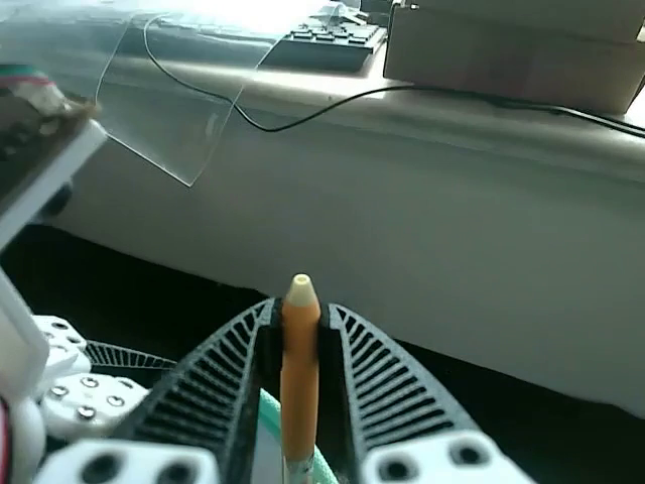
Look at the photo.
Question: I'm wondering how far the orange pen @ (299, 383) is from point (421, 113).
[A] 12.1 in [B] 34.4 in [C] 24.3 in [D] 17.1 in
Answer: [A] 12.1 in

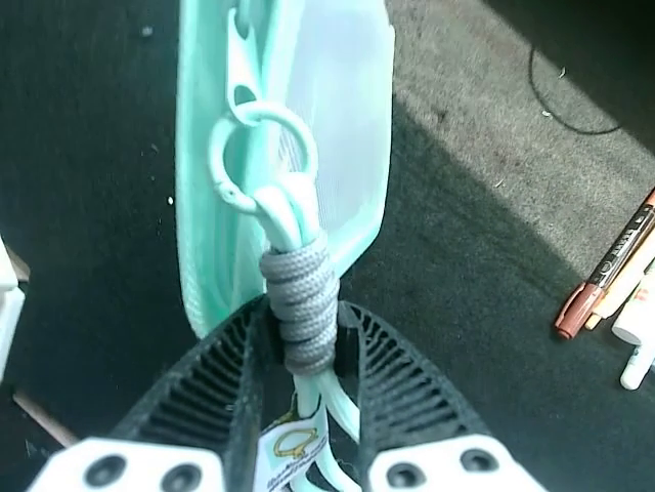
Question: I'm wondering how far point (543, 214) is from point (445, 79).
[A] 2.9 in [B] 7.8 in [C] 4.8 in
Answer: [C] 4.8 in

